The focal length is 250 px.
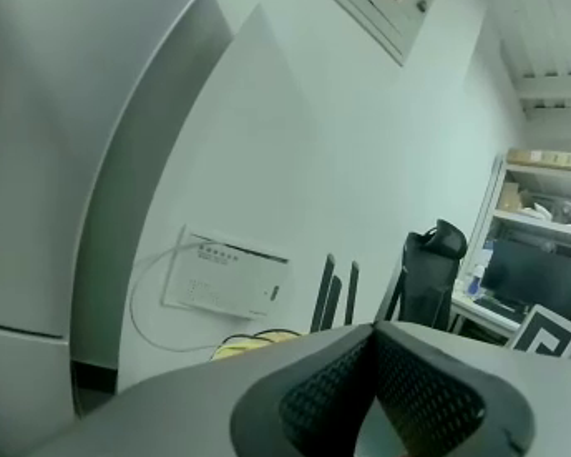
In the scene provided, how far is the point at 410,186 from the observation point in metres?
0.91

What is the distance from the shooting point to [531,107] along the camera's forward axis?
1623 mm

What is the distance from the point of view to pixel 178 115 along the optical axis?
74.0cm

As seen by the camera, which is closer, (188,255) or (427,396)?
(427,396)

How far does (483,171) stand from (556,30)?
134.5 cm

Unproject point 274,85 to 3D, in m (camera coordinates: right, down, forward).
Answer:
(-0.047, -0.374, 0.623)

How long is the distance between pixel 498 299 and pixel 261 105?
1.71 meters

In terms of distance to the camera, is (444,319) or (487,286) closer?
(444,319)

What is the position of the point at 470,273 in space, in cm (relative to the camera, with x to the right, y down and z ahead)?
(128.2, 36.8, 146.1)

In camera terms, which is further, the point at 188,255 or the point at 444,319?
the point at 444,319

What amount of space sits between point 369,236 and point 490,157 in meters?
1.55

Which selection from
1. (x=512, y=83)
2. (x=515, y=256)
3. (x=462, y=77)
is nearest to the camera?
(x=462, y=77)

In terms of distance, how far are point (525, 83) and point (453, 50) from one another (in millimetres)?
1690

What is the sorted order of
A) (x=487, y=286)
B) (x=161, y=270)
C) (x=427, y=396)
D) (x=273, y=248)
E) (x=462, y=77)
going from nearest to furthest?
(x=427, y=396)
(x=161, y=270)
(x=273, y=248)
(x=462, y=77)
(x=487, y=286)

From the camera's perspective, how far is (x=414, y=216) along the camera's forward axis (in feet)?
3.15

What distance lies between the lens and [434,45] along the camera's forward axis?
744 mm

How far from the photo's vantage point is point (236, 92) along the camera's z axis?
599mm

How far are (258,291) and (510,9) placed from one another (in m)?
2.43

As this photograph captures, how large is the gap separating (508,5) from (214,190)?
90.23 inches

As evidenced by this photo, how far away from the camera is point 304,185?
2.425 feet

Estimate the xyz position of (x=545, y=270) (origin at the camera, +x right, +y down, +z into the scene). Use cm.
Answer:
(146.2, 31.0, 94.8)

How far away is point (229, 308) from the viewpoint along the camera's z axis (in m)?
0.74

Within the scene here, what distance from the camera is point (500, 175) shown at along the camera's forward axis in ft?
4.89
